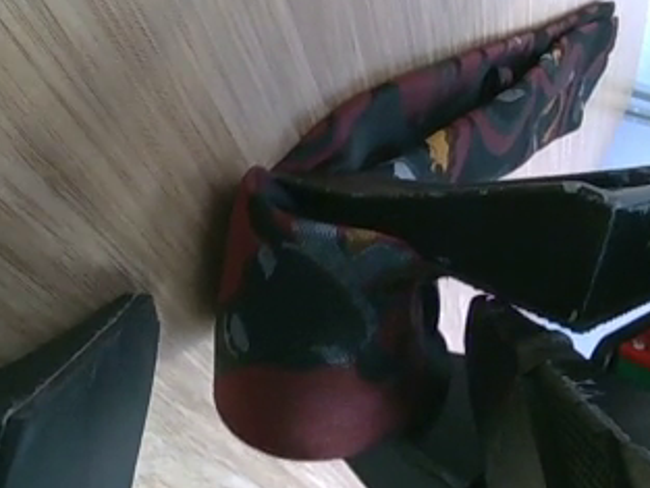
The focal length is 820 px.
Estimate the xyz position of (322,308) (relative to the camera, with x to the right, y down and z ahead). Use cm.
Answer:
(0.0, 1.1, 14.1)

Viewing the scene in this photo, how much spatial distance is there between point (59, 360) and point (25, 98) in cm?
3.6

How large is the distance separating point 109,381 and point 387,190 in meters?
0.06

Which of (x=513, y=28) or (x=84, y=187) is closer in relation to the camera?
(x=84, y=187)

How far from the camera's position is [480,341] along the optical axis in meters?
0.14

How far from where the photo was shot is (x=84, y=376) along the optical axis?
0.335ft

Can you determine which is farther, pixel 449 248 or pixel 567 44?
pixel 567 44

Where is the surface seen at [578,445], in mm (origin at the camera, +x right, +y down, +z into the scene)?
(27, 21, 87)

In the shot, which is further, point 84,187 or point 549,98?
point 549,98

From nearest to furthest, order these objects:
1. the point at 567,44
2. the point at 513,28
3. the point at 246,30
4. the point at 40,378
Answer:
the point at 40,378 < the point at 246,30 < the point at 513,28 < the point at 567,44

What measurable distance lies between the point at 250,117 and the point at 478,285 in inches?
2.31

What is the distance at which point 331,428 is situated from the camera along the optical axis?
149 mm

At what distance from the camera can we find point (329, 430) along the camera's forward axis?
0.15m

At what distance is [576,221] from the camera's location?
0.12 meters

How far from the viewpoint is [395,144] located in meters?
0.22

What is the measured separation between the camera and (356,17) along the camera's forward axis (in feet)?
0.63

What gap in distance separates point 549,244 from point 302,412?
0.174ft

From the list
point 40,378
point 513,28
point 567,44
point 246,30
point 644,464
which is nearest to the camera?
point 644,464

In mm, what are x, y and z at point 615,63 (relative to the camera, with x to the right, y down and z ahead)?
(224, -139, 621)

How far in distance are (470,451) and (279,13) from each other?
9.3cm

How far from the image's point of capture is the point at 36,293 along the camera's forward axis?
4.97 inches

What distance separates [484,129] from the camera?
0.862ft

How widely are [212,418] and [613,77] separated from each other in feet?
1.76
